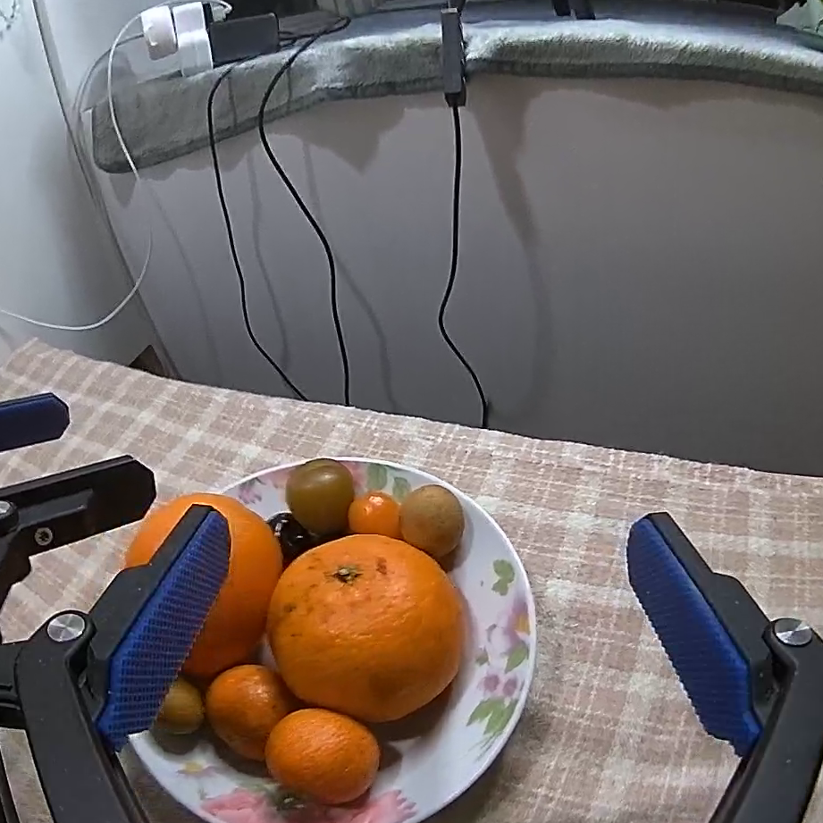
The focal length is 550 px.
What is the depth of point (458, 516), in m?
0.217
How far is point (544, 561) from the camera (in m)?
0.240
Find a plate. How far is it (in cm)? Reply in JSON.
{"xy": [443, 747], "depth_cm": 16.1}
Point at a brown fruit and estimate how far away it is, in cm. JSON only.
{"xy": [432, 517], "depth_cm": 21.5}
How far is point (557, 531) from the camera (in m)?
0.253
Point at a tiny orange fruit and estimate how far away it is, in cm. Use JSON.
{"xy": [323, 755], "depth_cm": 13.8}
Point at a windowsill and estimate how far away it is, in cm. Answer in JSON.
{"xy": [388, 54], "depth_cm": 35.1}
